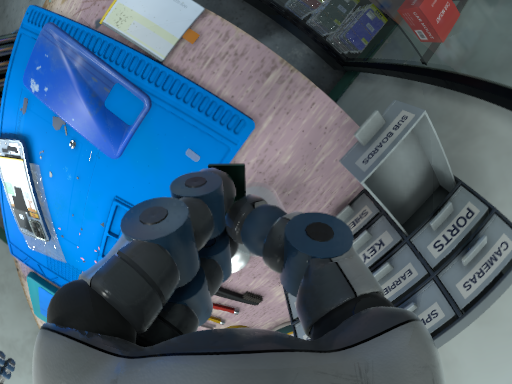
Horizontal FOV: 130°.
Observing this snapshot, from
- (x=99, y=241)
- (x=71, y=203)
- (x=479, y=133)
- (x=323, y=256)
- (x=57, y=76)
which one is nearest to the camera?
(x=323, y=256)

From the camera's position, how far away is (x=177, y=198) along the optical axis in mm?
79

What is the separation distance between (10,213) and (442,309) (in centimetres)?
56.0

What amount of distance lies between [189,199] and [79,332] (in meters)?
0.055

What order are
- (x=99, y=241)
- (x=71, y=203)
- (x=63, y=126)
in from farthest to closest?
(x=99, y=241), (x=71, y=203), (x=63, y=126)

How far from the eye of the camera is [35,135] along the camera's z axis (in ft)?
0.551

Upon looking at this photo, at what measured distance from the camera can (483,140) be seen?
10.42 inches

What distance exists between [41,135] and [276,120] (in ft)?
0.879

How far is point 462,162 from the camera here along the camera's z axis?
0.984 feet

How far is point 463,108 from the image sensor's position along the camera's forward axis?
32.2cm

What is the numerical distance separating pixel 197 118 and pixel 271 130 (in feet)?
0.229

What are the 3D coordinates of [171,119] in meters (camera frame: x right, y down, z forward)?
(-0.077, -0.066, 0.189)

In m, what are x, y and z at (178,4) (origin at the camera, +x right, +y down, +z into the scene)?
(-0.065, -0.156, 0.134)

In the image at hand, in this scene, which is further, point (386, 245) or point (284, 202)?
point (284, 202)

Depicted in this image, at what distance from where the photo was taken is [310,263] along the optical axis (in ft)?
0.227

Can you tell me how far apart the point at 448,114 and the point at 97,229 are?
2.264 ft

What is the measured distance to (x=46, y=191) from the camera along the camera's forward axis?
8.08 inches

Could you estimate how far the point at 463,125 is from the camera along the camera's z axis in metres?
0.315

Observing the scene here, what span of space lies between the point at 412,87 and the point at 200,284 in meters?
0.703

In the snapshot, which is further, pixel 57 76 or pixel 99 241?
pixel 99 241

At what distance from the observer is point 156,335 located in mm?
59

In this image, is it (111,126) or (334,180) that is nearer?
(111,126)

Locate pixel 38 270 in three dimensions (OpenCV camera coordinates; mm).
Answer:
(-435, 157, 281)
